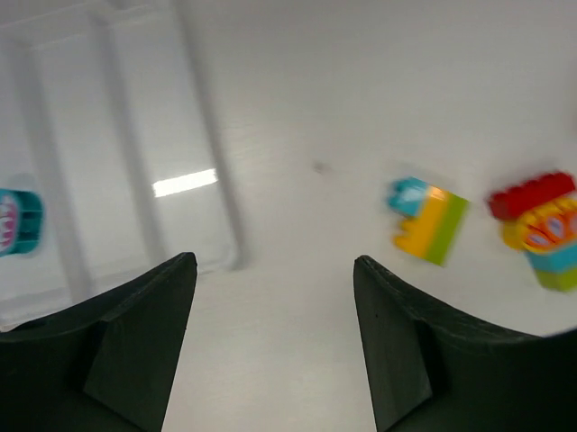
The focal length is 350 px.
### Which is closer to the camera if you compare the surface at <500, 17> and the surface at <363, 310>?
surface at <363, 310>

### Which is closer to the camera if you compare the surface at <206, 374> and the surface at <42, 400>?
surface at <42, 400>

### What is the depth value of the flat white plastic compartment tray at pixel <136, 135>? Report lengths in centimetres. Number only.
34.3

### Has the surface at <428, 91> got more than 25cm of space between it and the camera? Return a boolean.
True

